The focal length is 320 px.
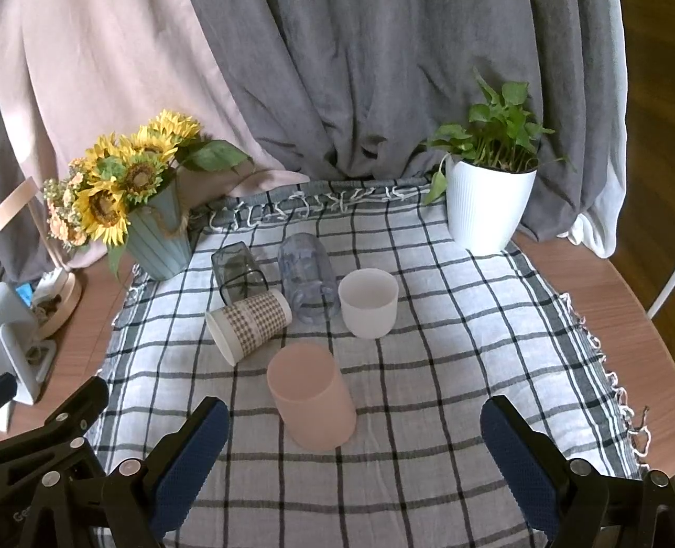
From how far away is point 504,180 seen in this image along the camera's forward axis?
14.50 inches

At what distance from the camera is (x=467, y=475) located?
0.242 m

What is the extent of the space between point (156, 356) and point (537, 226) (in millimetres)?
637

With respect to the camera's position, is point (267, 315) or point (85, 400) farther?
point (267, 315)

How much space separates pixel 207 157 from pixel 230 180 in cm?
13.2

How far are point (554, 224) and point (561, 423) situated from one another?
347 mm

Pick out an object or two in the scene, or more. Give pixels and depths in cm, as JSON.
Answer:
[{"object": "checked cloth", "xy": [402, 472], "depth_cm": 25.6}]

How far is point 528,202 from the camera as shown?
0.482 m

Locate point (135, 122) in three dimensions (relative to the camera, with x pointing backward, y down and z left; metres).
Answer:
(-0.458, -0.287, 0.367)

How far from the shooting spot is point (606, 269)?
1.400 ft

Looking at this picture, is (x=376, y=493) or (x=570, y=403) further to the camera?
(x=570, y=403)

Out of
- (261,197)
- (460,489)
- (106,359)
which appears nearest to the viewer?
(460,489)

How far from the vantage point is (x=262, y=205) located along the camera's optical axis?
23.14 inches

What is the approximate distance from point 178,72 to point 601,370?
76.6 centimetres

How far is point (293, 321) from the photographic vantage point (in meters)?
0.412

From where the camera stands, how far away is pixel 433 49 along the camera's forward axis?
0.428m

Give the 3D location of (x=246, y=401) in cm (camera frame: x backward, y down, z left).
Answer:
(-33.2, 14.1, 10.4)

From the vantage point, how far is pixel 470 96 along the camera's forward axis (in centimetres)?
45.7
